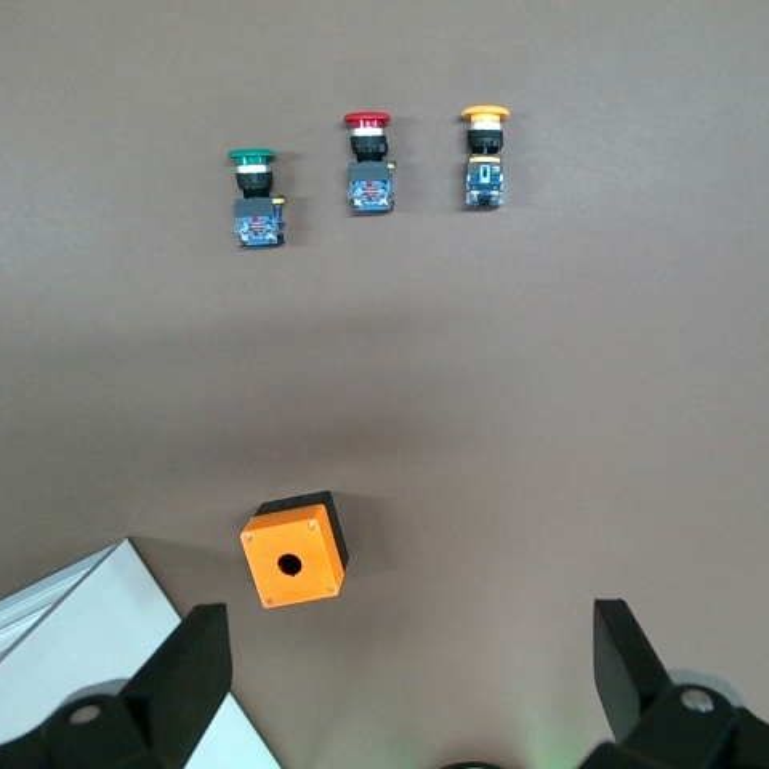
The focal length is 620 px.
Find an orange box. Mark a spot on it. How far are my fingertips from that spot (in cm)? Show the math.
Where the fingertips would meet: at (411, 612), depth: about 16.4 cm
Orange box: at (293, 543), depth: about 54.7 cm
Forward = object depth - fingertip depth = 54.7 - 16.4 = 38.3 cm
Right of the fingertips: about -12.9 cm
Down from the fingertips: about 7.9 cm
Total distance = sqrt(forward^2 + right^2 + down^2) = sqrt(38.3^2 + (-12.9)^2 + 7.9^2) = 41.2 cm
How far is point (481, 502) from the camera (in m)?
0.604
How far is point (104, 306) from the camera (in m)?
0.557
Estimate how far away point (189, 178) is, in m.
0.530
